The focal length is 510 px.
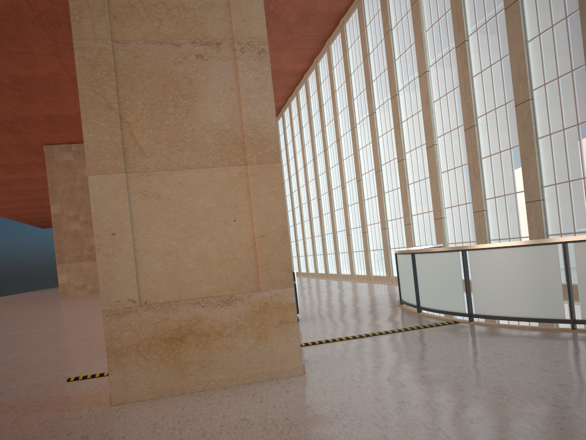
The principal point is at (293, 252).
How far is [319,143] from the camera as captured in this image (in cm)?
4206

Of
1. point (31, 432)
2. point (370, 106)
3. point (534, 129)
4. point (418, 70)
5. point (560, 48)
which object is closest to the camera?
point (31, 432)

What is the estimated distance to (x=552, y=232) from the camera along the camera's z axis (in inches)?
682

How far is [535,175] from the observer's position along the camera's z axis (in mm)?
17645

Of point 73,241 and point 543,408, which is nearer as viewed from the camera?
point 543,408

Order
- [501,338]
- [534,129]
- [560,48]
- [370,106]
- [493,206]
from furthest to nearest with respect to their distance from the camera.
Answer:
[370,106], [493,206], [534,129], [560,48], [501,338]

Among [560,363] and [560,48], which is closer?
[560,363]

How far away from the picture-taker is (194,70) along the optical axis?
814cm

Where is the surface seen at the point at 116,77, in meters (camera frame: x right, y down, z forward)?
(-2.74, -2.74, 7.87)

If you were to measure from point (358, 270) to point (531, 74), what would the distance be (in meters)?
20.4

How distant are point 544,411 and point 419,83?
73.2 feet

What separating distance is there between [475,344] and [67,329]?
16460 millimetres

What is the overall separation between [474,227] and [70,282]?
4935 cm

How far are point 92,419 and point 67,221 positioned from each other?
56123 millimetres

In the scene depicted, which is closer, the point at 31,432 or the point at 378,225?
the point at 31,432

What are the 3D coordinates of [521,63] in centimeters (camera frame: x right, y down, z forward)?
(800, -663, 1776)

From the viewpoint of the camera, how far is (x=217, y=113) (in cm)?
821

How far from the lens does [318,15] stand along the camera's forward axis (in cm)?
3316

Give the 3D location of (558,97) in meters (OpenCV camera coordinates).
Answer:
(8.62, -5.05, 16.46)

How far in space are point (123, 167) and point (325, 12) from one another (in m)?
29.2

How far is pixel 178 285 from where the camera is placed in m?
7.99

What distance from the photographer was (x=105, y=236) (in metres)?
7.74

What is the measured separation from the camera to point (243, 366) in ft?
26.8
